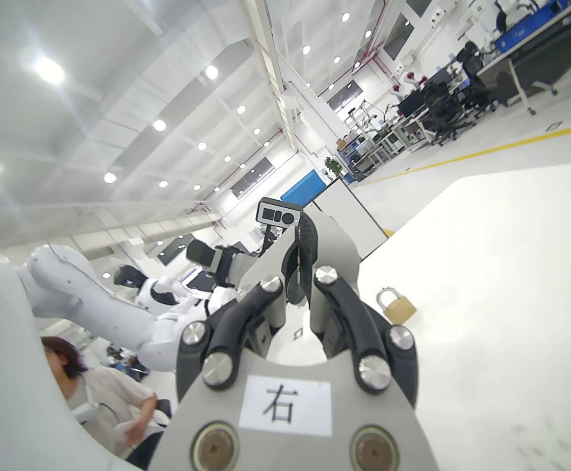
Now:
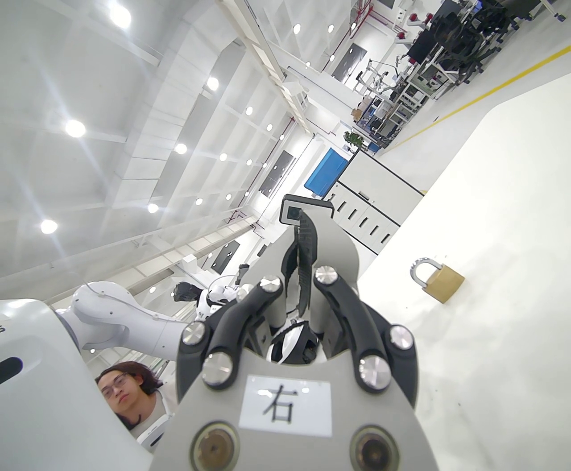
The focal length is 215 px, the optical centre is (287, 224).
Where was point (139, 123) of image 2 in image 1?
[123, 86]
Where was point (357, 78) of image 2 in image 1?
[349, 112]
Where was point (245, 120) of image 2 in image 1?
[234, 117]
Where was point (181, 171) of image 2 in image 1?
[152, 148]
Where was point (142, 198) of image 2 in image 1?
[101, 165]
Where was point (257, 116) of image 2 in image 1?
[247, 117]
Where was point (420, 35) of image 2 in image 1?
[412, 93]
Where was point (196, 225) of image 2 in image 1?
[154, 208]
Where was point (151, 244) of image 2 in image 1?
[96, 216]
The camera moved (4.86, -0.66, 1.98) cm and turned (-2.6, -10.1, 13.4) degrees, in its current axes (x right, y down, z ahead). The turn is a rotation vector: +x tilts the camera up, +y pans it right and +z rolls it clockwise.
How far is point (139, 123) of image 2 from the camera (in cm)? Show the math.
Same point in image 1: (123, 86)
Lens distortion: too large to triangulate
Depth ≈ 299.6 cm
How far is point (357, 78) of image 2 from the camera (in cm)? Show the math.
Same point in image 1: (349, 112)
Lens distortion: small
Without the rotation = (349, 112) rotated by (2.6, 10.1, -13.4) degrees = (362, 75)
Disparity in x = 362 - 357 = 5 px, too small to triangulate
Depth ≈ 584.1 cm
